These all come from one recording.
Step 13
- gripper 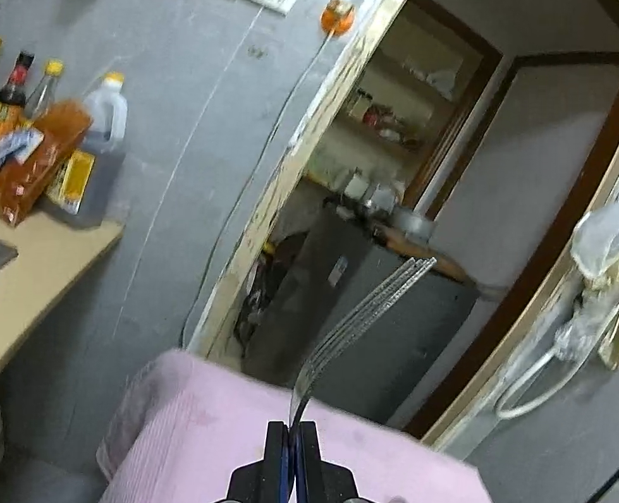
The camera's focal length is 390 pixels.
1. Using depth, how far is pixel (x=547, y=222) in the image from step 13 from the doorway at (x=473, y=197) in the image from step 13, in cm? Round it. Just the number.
51
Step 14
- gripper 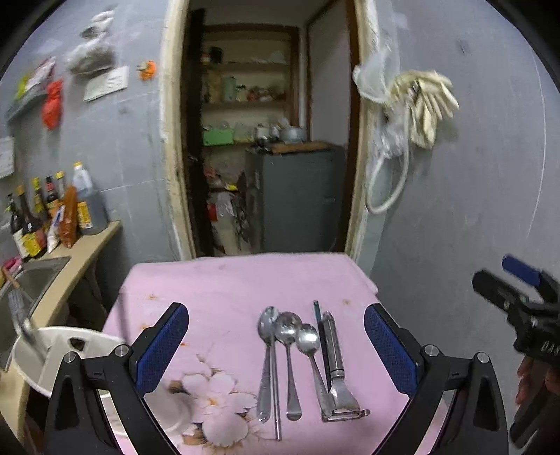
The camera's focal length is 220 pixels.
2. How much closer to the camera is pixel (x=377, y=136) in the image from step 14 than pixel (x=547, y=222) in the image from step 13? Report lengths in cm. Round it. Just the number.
46
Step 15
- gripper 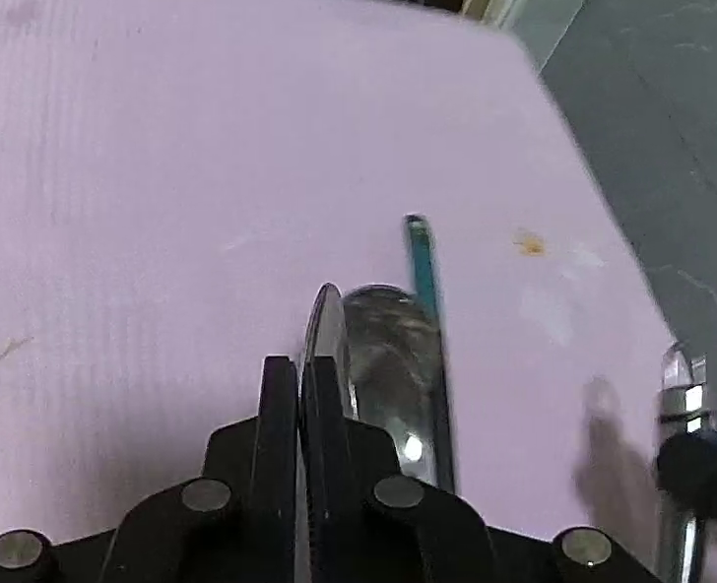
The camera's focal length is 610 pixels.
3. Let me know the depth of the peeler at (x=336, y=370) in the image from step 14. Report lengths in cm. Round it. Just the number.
22
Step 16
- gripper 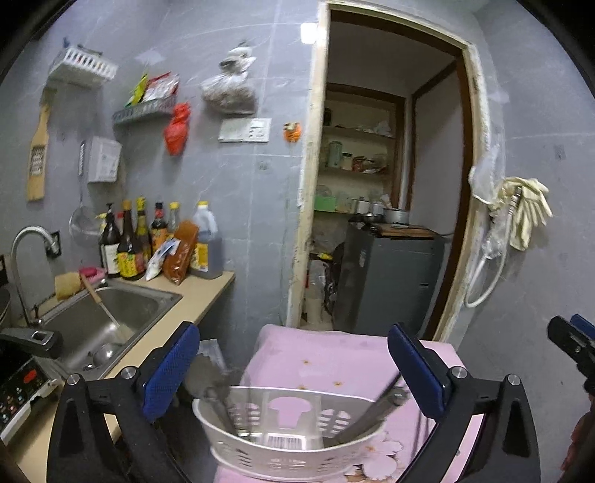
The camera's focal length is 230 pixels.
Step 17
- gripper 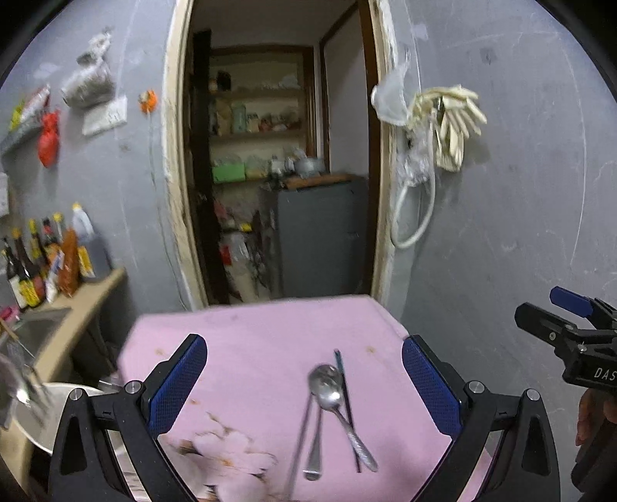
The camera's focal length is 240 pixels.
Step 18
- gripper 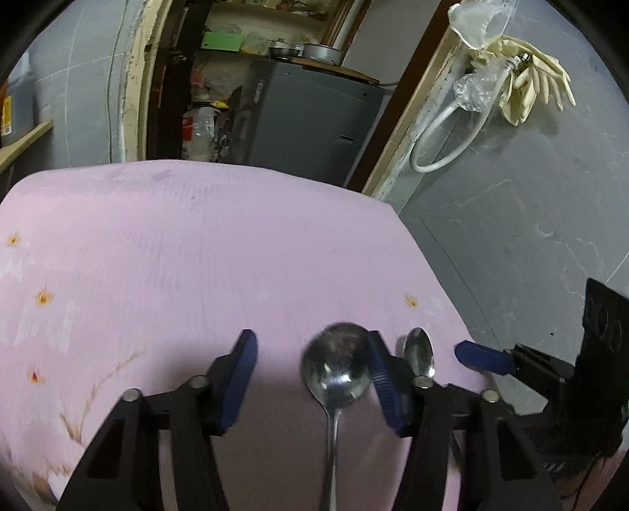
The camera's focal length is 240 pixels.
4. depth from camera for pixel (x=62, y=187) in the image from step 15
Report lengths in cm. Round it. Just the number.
18
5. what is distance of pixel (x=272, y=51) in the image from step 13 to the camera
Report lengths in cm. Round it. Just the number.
59
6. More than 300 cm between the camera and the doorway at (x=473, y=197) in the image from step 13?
no
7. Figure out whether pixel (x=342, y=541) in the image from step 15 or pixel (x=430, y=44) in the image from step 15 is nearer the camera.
pixel (x=342, y=541) in the image from step 15
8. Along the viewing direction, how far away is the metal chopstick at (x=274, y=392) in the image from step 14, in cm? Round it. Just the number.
21
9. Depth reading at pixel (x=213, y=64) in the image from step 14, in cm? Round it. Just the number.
128
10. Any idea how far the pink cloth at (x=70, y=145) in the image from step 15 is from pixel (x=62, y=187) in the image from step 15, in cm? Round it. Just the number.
2
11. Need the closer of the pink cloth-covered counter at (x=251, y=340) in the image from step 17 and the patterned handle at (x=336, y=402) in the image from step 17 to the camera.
patterned handle
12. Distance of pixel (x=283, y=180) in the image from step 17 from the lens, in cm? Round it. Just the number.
121
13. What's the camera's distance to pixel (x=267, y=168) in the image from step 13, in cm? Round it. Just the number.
66
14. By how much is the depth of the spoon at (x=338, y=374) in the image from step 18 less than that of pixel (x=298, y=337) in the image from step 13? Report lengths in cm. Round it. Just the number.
119
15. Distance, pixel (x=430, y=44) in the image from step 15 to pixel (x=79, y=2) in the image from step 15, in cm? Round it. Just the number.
17
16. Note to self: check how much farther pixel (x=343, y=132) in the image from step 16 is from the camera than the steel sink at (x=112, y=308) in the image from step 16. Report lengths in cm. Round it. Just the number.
126
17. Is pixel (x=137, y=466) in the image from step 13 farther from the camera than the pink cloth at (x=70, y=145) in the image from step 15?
yes
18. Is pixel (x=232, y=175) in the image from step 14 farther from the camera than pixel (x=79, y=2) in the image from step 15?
yes
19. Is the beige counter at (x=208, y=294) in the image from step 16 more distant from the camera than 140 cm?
no
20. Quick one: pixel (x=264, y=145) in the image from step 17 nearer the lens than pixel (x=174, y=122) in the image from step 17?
no
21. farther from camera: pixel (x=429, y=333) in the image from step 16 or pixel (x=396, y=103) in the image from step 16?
pixel (x=396, y=103) in the image from step 16
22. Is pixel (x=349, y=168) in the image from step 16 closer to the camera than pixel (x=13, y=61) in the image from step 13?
no
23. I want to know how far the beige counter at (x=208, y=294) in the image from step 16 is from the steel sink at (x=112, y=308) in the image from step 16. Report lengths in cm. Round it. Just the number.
34
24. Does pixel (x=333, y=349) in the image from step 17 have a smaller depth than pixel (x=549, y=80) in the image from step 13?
yes
